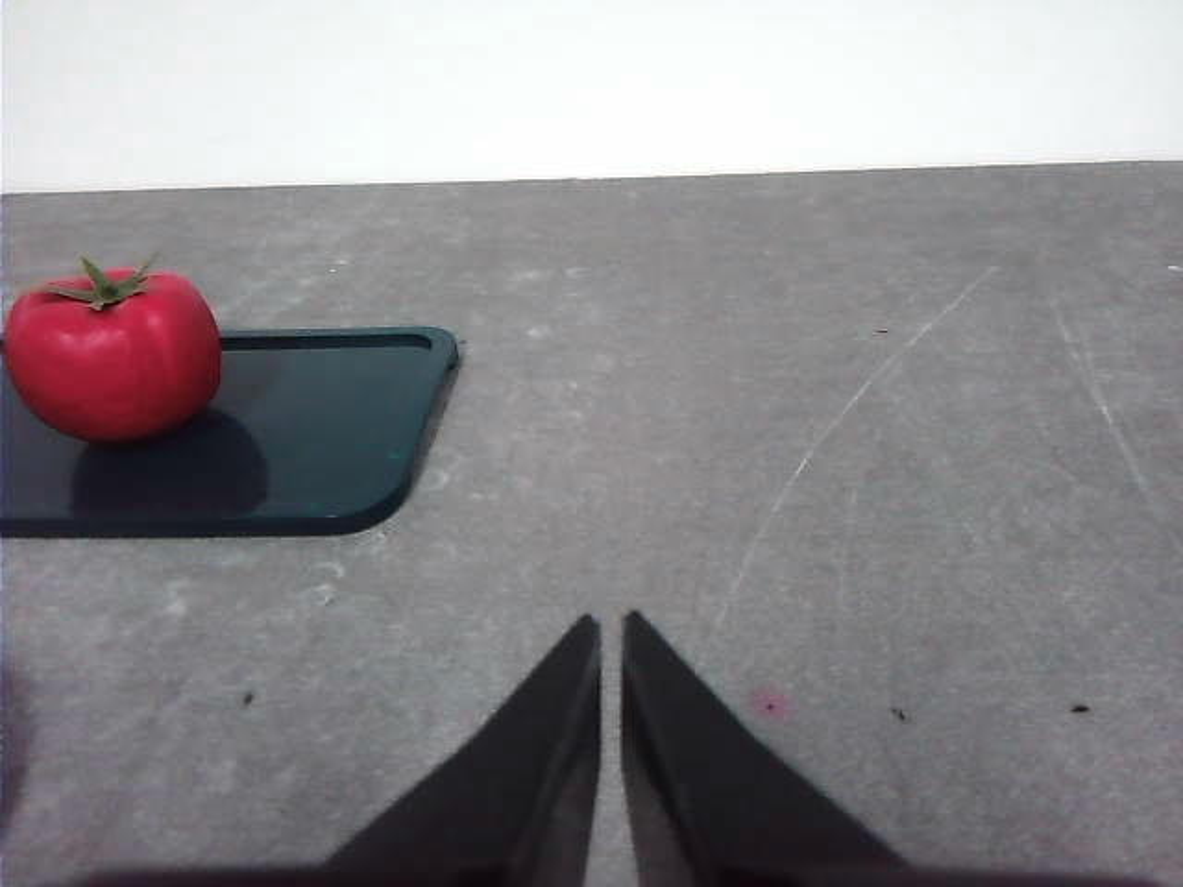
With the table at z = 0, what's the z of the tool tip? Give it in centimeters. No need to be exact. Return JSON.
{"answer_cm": 11}

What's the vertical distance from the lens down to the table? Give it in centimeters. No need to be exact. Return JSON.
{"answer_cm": 21}

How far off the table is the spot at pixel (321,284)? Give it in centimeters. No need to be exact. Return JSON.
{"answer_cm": 0}

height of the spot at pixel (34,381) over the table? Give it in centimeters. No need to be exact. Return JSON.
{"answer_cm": 4}

